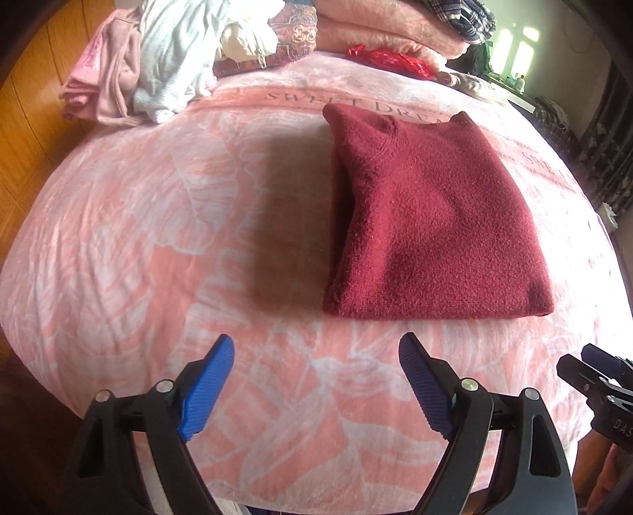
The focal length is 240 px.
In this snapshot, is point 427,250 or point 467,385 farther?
point 427,250

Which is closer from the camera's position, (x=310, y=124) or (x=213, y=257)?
(x=213, y=257)

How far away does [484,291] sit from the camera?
0.531 feet

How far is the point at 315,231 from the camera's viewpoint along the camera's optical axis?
22.9 cm

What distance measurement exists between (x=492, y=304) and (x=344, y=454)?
16.5cm

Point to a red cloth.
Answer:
(391, 59)

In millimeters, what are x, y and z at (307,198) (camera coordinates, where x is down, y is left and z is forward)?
(-74, 9, 248)

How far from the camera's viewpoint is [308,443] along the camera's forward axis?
0.142 metres

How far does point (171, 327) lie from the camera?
0.180 meters

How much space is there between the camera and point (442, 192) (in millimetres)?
192

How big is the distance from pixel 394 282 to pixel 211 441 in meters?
0.182

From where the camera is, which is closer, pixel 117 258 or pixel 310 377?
pixel 310 377

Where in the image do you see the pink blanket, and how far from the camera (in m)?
[158, 237], 0.223 m

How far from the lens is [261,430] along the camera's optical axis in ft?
0.476

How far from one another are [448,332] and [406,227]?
9.9 cm

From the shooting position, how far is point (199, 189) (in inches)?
10.08

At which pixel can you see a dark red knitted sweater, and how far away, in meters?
(427, 221), 0.180 meters

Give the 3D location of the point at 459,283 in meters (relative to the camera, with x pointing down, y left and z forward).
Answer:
(0.011, -0.111, 0.164)

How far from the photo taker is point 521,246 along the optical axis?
166mm

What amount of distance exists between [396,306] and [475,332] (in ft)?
0.327
